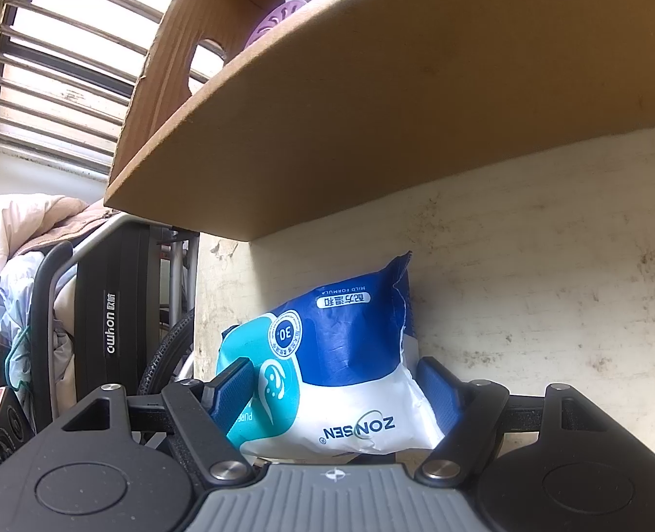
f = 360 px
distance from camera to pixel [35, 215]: 47 centimetres.
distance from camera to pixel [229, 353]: 14 centimetres.
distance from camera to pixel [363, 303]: 11 centimetres.
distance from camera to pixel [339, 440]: 10 centimetres.
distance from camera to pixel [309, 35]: 8 centimetres.
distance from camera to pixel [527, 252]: 13 centimetres.
